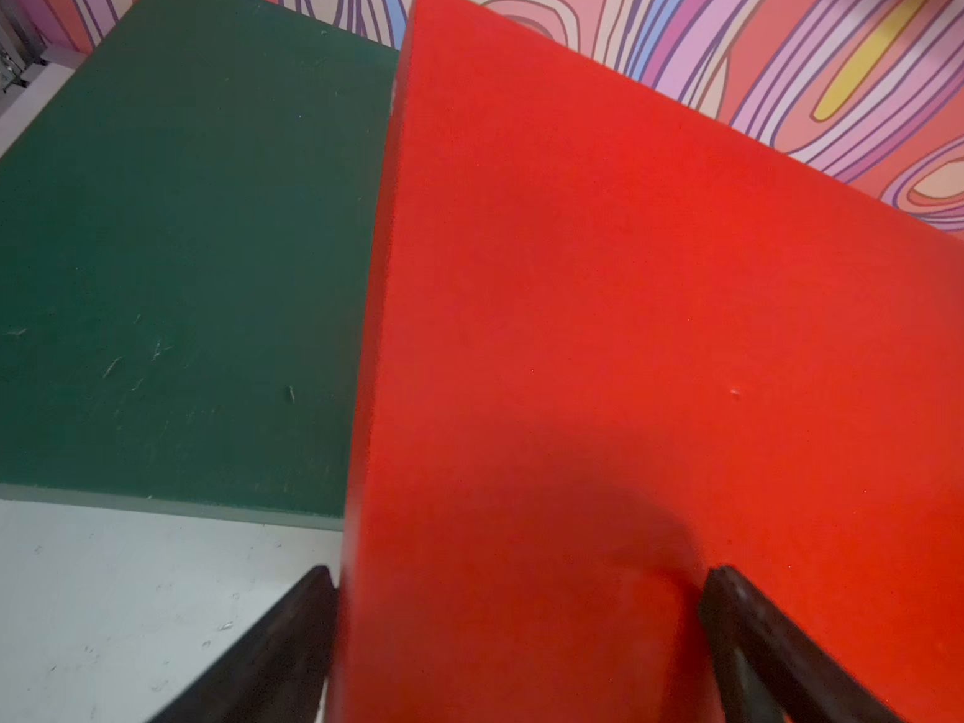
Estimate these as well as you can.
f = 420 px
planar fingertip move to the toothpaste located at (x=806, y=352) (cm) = no toothpaste in this image
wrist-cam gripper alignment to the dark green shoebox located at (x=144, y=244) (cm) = left 19.3; up 3.8
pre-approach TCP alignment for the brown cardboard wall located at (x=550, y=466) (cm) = not in view
